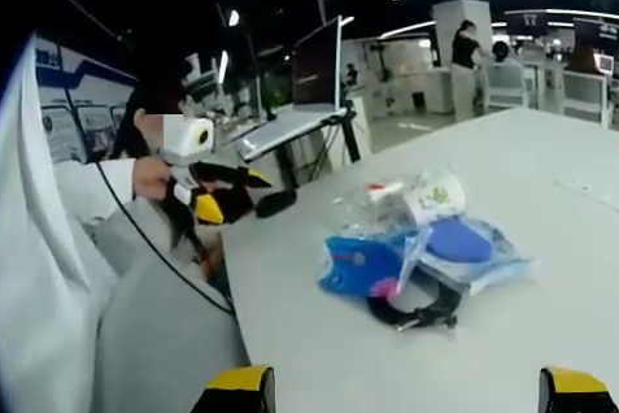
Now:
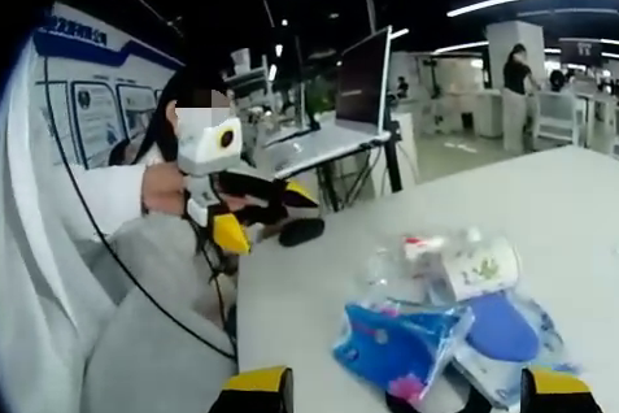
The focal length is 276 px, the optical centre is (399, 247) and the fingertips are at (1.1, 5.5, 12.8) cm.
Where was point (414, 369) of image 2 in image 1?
[389, 274]
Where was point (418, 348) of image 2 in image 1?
[391, 258]
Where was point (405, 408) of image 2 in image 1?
[385, 307]
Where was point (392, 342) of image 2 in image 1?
[369, 261]
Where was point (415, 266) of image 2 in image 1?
[380, 208]
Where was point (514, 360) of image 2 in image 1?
[471, 261]
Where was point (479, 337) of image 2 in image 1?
[438, 246]
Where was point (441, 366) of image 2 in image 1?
[410, 266]
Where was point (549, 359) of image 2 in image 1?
[502, 257]
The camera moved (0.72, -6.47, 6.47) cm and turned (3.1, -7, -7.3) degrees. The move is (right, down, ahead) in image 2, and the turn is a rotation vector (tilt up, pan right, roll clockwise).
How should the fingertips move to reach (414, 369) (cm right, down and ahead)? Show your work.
In image 1: (389, 274)
Lens distortion: too large to triangulate
Depth: about 23.2 cm
Right of the camera: about 1.4 cm
Down from the camera: about 11.1 cm
From the fingertips = (right, down, depth) - fingertips = (1.4, 11.1, 23.2) - (1.1, 5.5, 12.8) = (0.3, 5.6, 10.4) cm
Between the fingers? no
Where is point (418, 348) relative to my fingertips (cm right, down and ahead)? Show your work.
In image 1: (391, 258)
Lens distortion: too large to triangulate
Depth: about 24.1 cm
Right of the camera: about 1.7 cm
Down from the camera: about 9.3 cm
From the fingertips = (right, down, depth) - fingertips = (1.7, 9.3, 24.1) - (1.1, 5.5, 12.8) = (0.6, 3.8, 11.3) cm
Between the fingers? no
